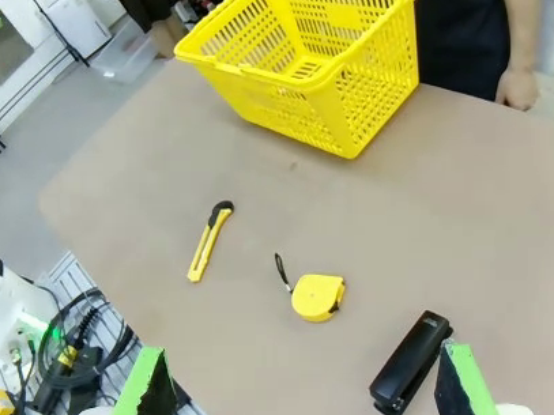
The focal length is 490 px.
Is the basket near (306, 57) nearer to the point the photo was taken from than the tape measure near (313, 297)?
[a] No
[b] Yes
[a]
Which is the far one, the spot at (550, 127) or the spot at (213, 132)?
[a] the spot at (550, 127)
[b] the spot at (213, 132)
[b]
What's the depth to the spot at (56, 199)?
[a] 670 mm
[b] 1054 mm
[b]
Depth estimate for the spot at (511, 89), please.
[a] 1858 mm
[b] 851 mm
[b]
